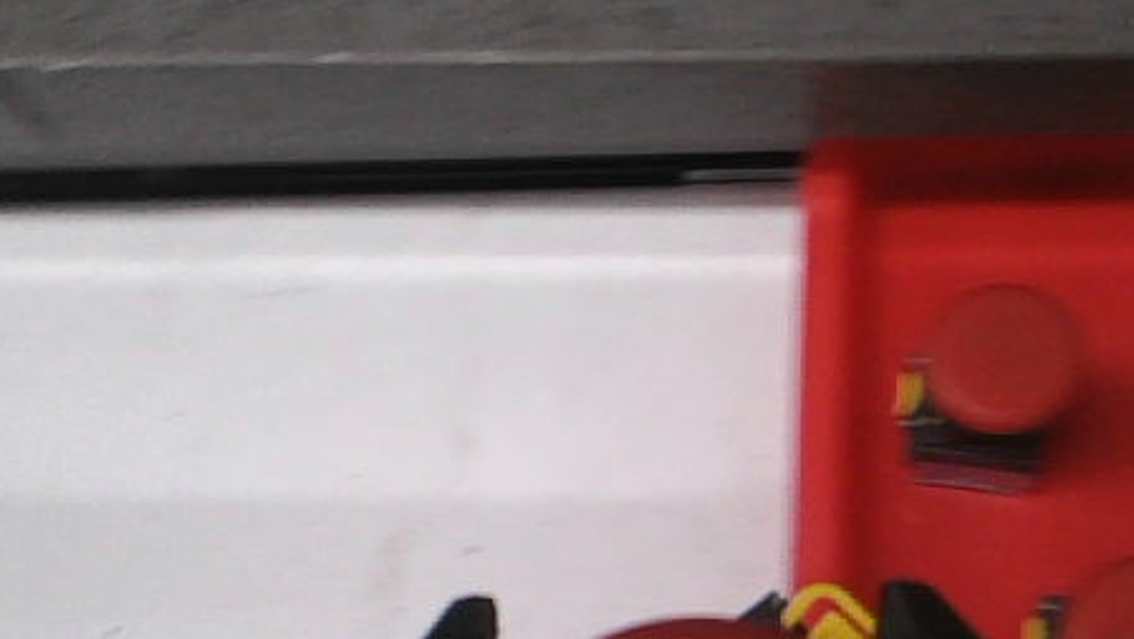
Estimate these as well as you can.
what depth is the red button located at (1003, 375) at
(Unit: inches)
Looks like 11.8 in.
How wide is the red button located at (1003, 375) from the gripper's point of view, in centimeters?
roughly 3.4 cm
